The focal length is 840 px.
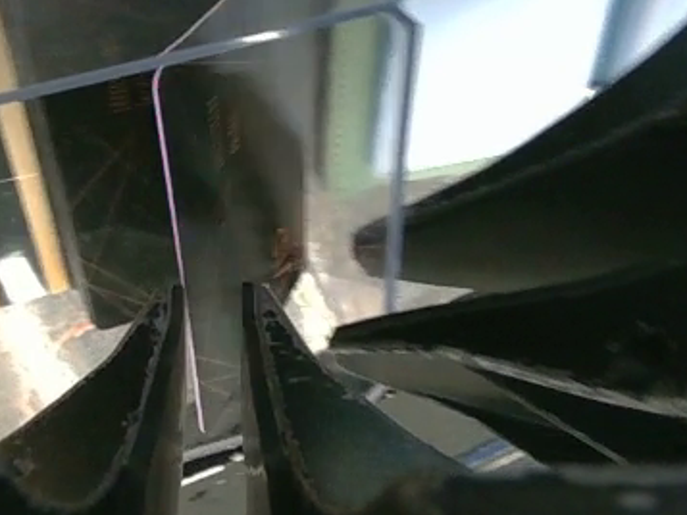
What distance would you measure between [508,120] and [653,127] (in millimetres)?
111

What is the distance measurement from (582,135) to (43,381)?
164 mm

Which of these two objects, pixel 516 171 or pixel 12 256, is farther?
pixel 12 256

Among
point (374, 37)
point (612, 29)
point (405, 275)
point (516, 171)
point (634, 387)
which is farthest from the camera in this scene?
point (612, 29)

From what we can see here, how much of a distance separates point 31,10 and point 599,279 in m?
0.112

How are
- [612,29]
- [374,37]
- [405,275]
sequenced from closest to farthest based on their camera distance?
1. [405,275]
2. [374,37]
3. [612,29]

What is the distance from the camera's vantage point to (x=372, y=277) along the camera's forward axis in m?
0.176

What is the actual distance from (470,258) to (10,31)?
0.100 meters

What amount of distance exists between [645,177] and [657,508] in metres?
0.102

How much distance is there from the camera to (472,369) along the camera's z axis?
0.471ft

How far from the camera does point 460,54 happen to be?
20.7cm

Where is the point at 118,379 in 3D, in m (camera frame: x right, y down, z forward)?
(-0.026, 0.014, 0.096)

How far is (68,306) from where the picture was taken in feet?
0.708

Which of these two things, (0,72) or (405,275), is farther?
(405,275)

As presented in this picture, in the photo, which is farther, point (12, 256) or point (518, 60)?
point (518, 60)

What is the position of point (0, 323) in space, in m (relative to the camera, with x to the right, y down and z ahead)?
(-0.090, 0.018, 0.210)

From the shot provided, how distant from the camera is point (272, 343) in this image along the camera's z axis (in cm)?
11.2

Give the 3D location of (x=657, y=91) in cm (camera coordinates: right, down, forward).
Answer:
(4.3, -2.4, 12.2)

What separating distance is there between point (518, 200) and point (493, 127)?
89 millimetres

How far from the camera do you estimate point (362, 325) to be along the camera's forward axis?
161mm

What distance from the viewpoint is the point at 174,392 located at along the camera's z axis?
9.3cm

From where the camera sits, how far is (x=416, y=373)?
6.15 inches

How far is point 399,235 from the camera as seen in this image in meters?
0.165
